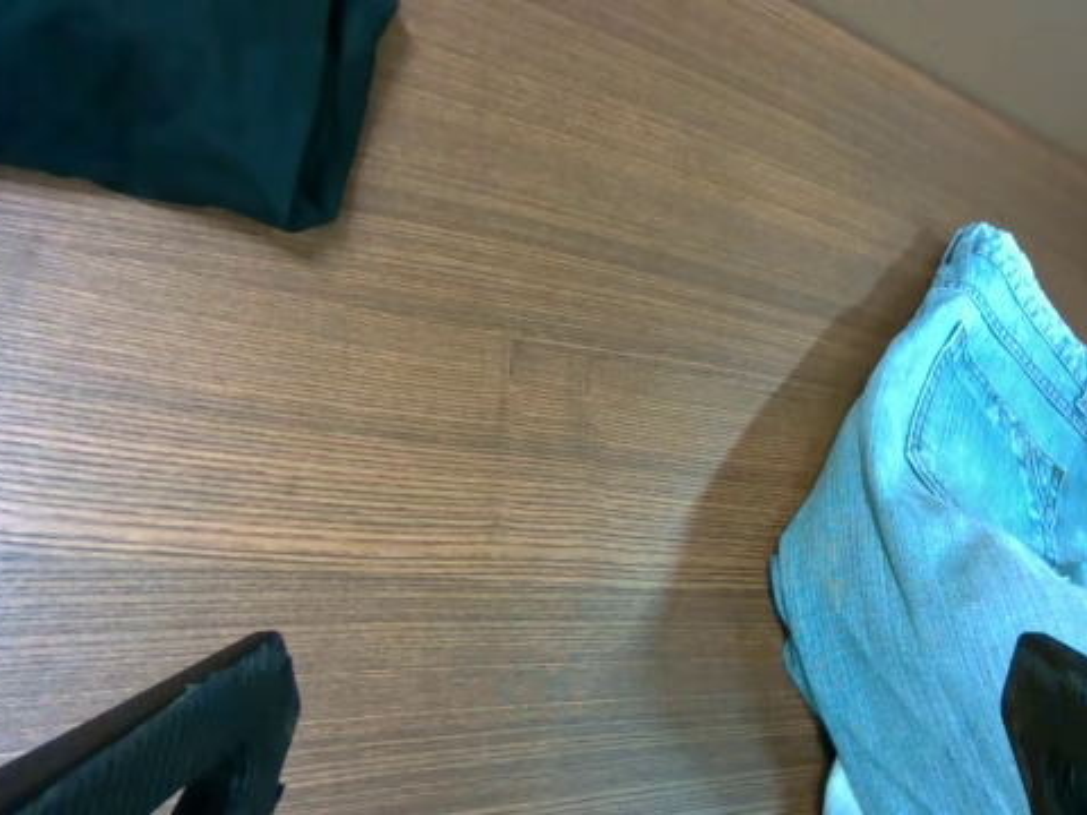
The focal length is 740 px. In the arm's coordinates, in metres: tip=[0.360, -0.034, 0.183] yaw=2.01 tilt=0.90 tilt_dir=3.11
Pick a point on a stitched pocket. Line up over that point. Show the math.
Stitched pocket: pixel (979, 460)
Where the gripper would land: (374, 655)
Gap right in the picture ≈ 0.306 m
Gap up in the picture ≈ 0.106 m
Picture right, in the arm's axes = (cos(yaw), sin(yaw)) = (cos(2.01), sin(2.01)) = (-0.425, 0.905)
Picture up, in the arm's axes = (-sin(yaw), cos(yaw)) = (-0.905, -0.425)
Move = gap right * picture right + gap up * picture up = 0.306 * (-0.425, 0.905) + 0.106 * (-0.905, -0.425) = (-0.226, 0.232) m
New position = tip + move = (0.360, -0.034) + (-0.226, 0.232) = (0.134, 0.198) m
Length of the move = sqrt((-0.226)^2 + 0.232^2) = 0.324 m
Lined up to begin with (within 0.02 m)? 0.324 >= 0.02, so no
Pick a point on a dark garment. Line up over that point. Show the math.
Dark garment: pixel (184, 100)
Where the gripper would land: (374, 655)
Gap right in the picture ≈ -0.087 m
Gap up in the picture ≈ 0.167 m
Picture right, in the arm's axes = (cos(yaw), sin(yaw)) = (cos(2.01), sin(2.01)) = (-0.425, 0.905)
Picture up, in the arm's axes = (-sin(yaw), cos(yaw)) = (-0.905, -0.425)
Move = gap right * picture right + gap up * picture up = -0.087 * (-0.425, 0.905) + 0.167 * (-0.905, -0.425) = (-0.114, -0.150) m
New position = tip + move = (0.360, -0.034) + (-0.114, -0.150) = (0.246, -0.184) m
Length of the move = sqrt((-0.114)^2 + (-0.150)^2) = 0.188 m
Lined up to begin with (within 0.02 m)? 0.188 >= 0.02, so no
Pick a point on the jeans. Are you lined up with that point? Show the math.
Jeans: pixel (938, 558)
Where the gripper would land: (374, 655)
Gap right in the picture ≈ 0.206 m
Gap up in the picture ≈ 0.040 m
Picture right, in the arm's axes = (cos(yaw), sin(yaw)) = (cos(2.01), sin(2.01)) = (-0.425, 0.905)
Picture up, in the arm's axes = (-sin(yaw), cos(yaw)) = (-0.905, -0.425)
Move = gap right * picture right + gap up * picture up = 0.206 * (-0.425, 0.905) + 0.040 * (-0.905, -0.425) = (-0.124, 0.169) m
New position = tip + move = (0.360, -0.034) + (-0.124, 0.169) = (0.236, 0.135) m
Length of the move = sqrt((-0.124)^2 + 0.169^2) = 0.210 m
Lined up (within 0.02 m)? 0.210 >= 0.02, so no
